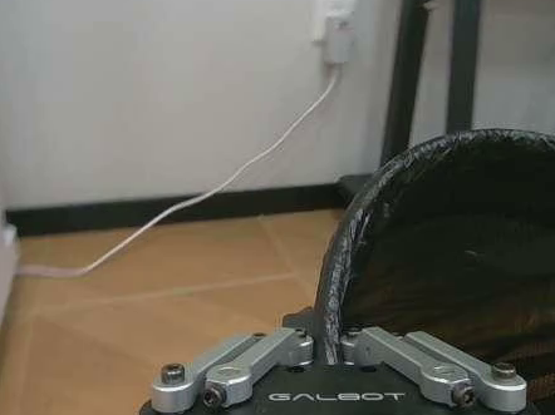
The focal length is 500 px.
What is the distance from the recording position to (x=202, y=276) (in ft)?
2.70

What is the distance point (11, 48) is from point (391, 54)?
0.68 meters

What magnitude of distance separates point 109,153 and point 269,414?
83.9 centimetres

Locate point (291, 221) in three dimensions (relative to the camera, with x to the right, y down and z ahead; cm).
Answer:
(3.1, 2.9, 102.1)

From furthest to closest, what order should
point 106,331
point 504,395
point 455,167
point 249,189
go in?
point 249,189 → point 106,331 → point 455,167 → point 504,395

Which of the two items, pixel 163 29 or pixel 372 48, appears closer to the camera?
pixel 163 29

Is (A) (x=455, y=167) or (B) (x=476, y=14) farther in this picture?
(B) (x=476, y=14)

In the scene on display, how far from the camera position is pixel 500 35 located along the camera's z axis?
3.418 feet

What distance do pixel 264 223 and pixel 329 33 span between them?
38.7 cm

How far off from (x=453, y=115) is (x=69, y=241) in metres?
0.69

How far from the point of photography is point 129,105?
87.4 centimetres

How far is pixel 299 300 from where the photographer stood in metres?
0.77

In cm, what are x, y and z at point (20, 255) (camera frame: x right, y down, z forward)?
(-43.5, 8.1, 85.2)

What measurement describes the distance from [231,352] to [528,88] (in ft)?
3.87

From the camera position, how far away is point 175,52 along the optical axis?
85.9 centimetres

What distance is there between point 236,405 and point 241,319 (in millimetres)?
603

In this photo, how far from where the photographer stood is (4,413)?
55.3cm

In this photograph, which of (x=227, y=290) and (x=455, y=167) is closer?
(x=455, y=167)

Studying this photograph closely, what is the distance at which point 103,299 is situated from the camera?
0.75m

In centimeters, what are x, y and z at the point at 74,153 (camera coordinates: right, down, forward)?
(-35.5, -9.5, 87.9)

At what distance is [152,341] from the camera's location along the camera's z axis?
0.67 meters

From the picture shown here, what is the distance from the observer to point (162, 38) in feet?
2.77

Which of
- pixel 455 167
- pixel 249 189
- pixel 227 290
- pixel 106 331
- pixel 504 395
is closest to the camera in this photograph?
pixel 504 395
